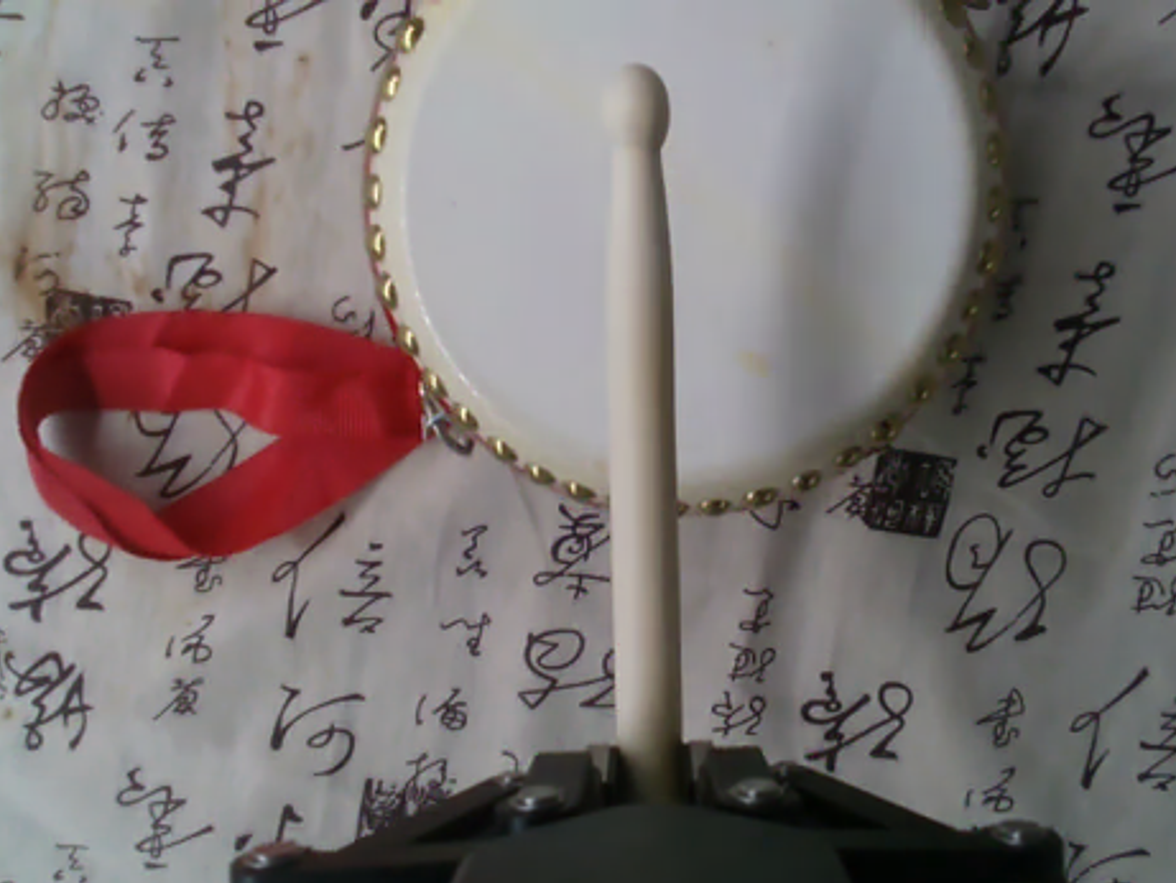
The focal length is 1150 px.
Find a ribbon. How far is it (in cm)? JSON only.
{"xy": [312, 384], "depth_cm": 38.8}
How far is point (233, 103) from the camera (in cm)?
39.6
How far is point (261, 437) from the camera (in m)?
0.417
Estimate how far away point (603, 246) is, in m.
0.287
